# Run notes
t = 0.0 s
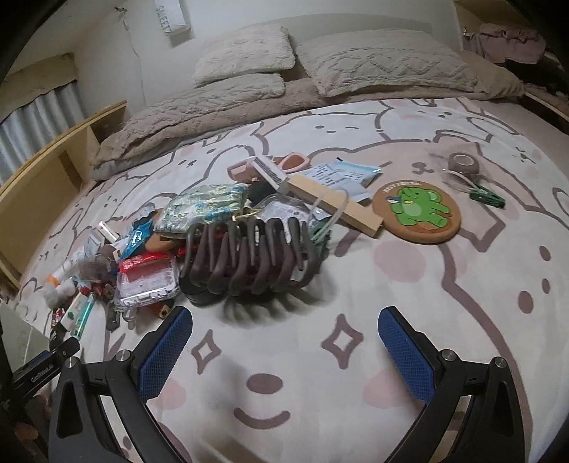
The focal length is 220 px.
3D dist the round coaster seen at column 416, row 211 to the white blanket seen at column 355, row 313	0.119 m
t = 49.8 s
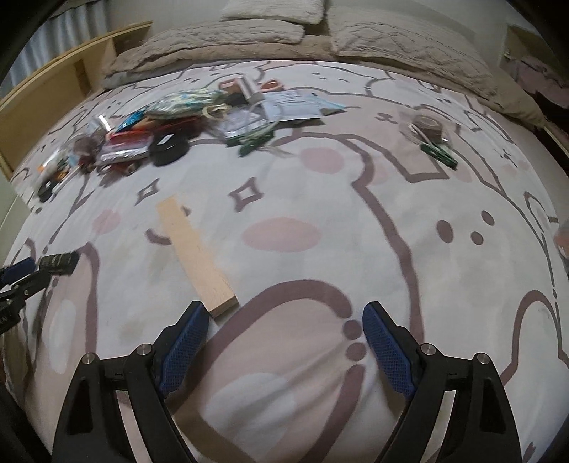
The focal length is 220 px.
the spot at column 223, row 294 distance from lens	0.110 m
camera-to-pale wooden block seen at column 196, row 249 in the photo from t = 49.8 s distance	0.124 m
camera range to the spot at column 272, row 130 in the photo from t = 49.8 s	0.214 m
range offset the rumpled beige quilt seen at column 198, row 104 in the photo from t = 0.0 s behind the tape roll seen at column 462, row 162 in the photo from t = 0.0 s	0.368 m
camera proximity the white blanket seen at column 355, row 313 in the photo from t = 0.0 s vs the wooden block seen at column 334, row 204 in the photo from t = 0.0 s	The white blanket
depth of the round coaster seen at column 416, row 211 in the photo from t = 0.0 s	0.184 m
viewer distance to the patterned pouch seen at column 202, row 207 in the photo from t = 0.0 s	0.198 m
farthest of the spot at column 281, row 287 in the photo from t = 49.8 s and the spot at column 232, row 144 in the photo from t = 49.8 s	The spot at column 232, row 144 in the photo from t = 49.8 s
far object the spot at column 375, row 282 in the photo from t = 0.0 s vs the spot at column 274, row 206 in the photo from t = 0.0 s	The spot at column 274, row 206 in the photo from t = 0.0 s
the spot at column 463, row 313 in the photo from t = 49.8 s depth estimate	0.105 m
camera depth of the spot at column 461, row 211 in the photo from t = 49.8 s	0.157 m
